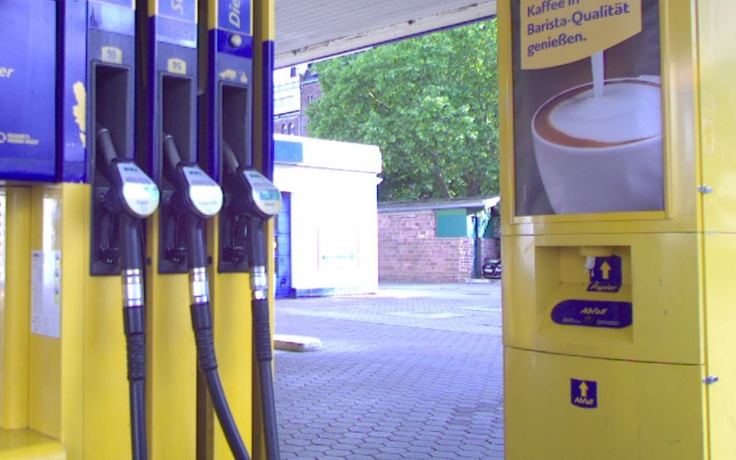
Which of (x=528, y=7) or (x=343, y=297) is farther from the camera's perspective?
(x=343, y=297)

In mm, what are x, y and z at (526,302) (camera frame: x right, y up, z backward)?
(693, -313, -3925)

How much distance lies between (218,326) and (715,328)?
1109cm

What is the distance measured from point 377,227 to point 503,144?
22187 mm

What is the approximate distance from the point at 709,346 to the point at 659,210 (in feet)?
37.9

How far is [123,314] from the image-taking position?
1739cm

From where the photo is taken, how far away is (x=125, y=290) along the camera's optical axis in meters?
19.5

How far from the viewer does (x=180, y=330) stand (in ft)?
33.6

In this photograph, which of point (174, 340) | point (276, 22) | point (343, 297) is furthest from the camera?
point (343, 297)

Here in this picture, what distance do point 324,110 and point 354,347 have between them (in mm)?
30801

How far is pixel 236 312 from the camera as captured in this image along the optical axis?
10.7 meters

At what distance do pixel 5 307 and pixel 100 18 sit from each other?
24.1 feet

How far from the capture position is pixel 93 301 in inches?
775

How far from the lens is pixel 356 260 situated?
25454mm

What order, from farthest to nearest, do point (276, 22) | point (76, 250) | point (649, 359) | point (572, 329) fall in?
point (76, 250) → point (572, 329) → point (649, 359) → point (276, 22)

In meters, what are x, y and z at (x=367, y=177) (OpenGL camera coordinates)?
(-0.07, 1.58, -25.93)

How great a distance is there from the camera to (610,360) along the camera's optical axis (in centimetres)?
1164

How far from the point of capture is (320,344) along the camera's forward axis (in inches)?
453

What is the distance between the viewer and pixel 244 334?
10850mm

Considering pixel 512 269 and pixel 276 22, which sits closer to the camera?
pixel 276 22

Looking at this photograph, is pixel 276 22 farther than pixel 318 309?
No

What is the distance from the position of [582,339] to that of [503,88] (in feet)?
37.1

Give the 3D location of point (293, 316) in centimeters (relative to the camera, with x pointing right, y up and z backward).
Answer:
(-160, -177, -1727)
